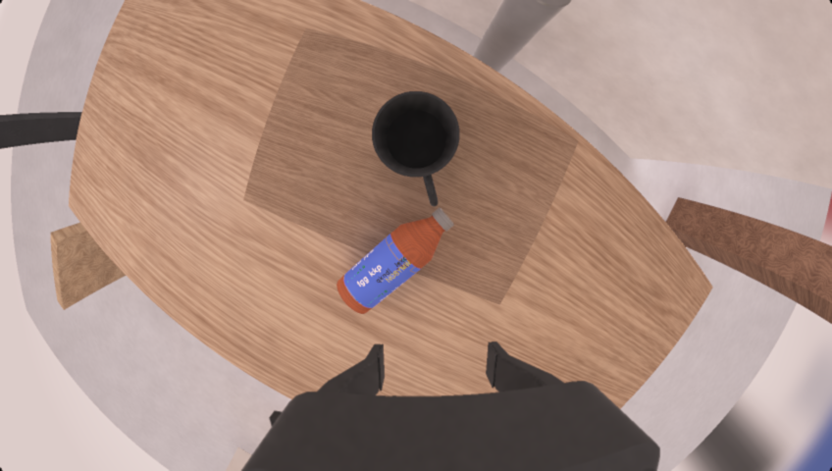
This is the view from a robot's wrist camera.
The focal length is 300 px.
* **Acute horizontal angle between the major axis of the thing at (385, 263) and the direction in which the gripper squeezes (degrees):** 41
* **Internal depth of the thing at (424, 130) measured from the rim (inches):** 3.5
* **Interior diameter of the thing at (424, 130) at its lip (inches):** 3.4
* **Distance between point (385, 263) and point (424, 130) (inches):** 7.2
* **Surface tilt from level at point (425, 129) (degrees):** 0
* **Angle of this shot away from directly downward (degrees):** 15
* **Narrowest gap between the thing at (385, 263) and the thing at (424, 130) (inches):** 0.4
